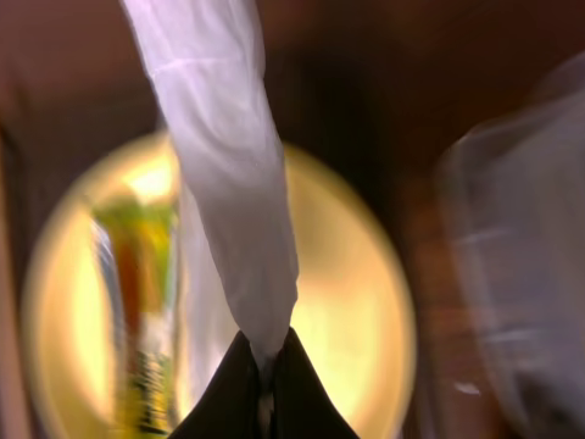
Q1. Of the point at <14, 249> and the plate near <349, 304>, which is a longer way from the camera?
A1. point at <14, 249>

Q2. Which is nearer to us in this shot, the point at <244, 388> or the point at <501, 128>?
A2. point at <244, 388>

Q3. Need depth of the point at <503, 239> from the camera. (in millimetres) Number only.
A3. 190

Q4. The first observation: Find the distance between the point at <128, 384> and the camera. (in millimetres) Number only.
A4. 192

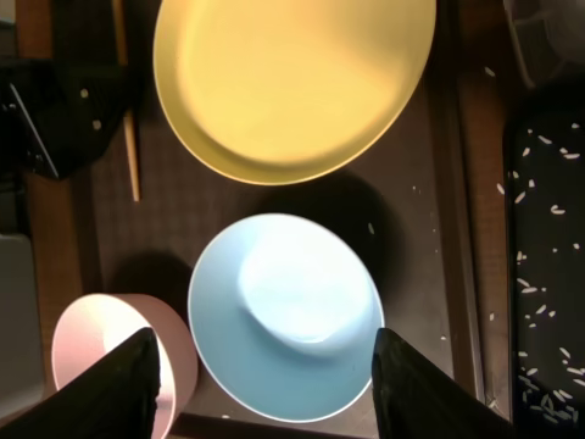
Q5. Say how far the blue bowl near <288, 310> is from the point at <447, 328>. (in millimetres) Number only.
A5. 99

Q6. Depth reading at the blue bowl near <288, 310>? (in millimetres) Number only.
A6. 270

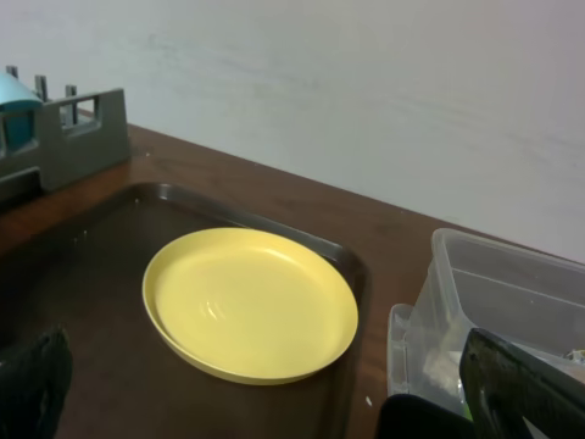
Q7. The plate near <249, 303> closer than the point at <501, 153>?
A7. Yes

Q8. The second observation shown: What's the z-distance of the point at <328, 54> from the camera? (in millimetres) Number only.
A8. 250

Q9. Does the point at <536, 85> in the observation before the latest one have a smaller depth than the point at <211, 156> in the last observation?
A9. Yes

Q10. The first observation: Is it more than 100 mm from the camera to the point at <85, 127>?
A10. Yes

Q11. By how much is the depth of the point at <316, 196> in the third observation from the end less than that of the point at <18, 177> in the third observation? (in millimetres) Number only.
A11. 204

